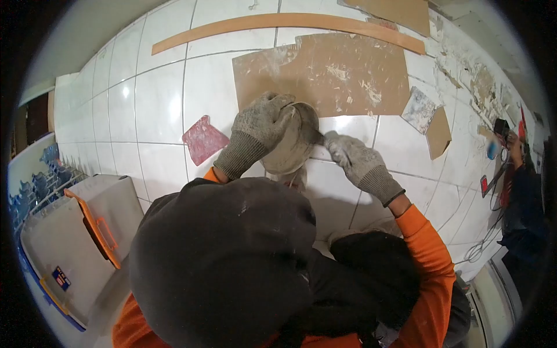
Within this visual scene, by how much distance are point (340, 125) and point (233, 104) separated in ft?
4.986

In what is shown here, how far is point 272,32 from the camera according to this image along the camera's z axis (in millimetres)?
360

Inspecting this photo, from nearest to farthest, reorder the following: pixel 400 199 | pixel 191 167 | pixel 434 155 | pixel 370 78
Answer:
pixel 400 199 < pixel 370 78 < pixel 434 155 < pixel 191 167

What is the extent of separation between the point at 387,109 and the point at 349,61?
164mm

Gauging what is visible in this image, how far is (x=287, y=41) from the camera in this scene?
0.371 m

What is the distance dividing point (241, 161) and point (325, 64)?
33.1 centimetres

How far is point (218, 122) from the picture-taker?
1.602ft

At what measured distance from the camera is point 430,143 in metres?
0.410

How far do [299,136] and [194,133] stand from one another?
0.337 metres

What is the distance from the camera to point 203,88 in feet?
1.471

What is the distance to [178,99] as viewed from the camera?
0.474 m

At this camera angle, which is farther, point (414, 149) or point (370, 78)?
point (414, 149)

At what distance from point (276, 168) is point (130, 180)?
736mm

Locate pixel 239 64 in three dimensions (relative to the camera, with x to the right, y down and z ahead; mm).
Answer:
(-119, -320, 405)

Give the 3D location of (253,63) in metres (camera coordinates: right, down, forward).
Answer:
(-0.079, -0.315, 0.400)

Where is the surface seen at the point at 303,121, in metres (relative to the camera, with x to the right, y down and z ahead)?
(0.052, -0.149, 0.430)

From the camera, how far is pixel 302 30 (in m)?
0.348

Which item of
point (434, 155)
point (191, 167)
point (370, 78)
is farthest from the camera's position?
point (191, 167)

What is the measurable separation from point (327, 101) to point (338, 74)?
0.081m

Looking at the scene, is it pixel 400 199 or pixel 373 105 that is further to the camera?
pixel 373 105

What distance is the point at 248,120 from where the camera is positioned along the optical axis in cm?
28.5

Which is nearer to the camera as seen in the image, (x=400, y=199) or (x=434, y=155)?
(x=400, y=199)

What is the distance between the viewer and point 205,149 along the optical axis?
1.745ft
